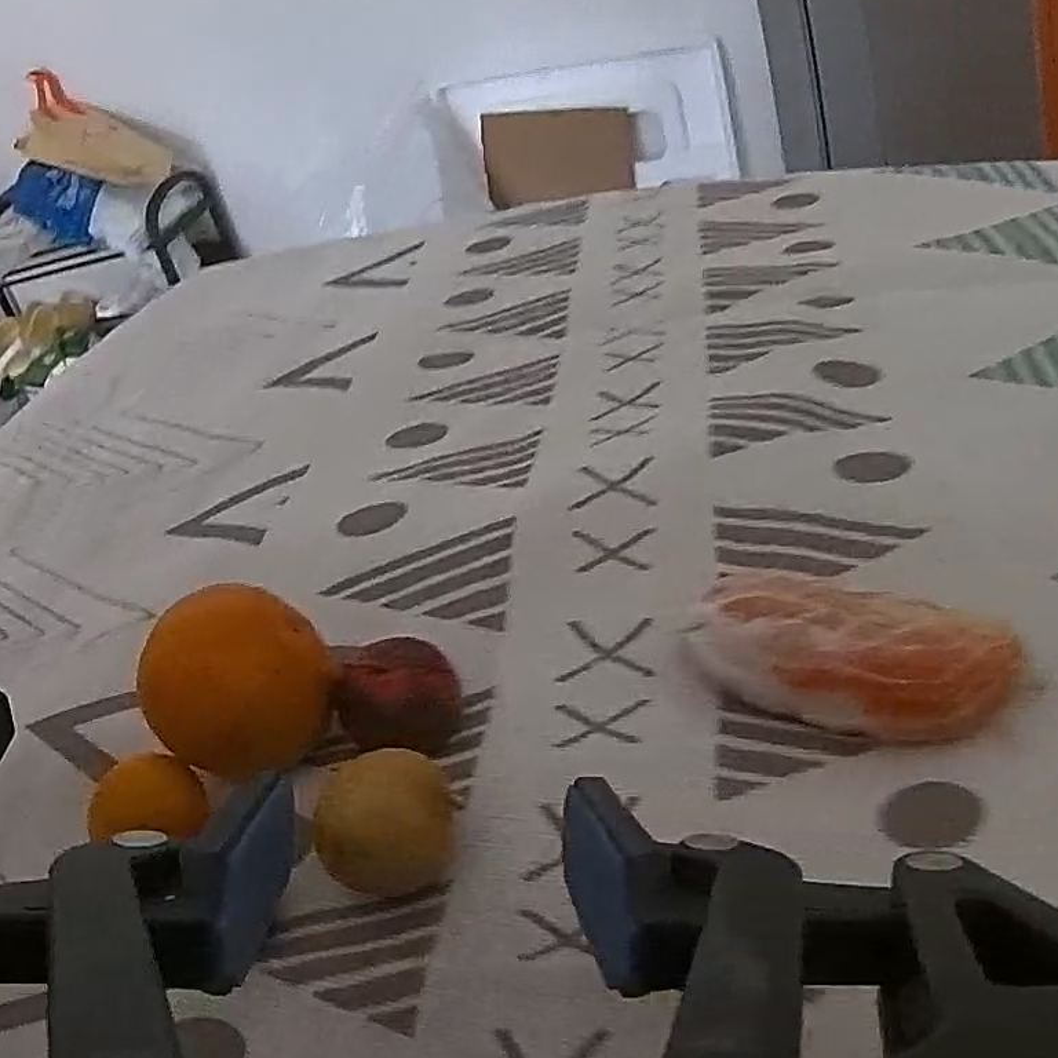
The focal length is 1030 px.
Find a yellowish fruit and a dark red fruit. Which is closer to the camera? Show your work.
Yellowish fruit: pixel (386, 818), depth ≈ 17.3 cm
Dark red fruit: pixel (404, 695), depth ≈ 20.0 cm
Comparison: 17.3 < 20.0
Answer: yellowish fruit
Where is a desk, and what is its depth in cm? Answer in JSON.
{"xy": [672, 412], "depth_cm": 26.9}
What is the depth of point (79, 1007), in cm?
6.5
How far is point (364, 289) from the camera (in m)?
0.41
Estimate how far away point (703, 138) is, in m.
1.47
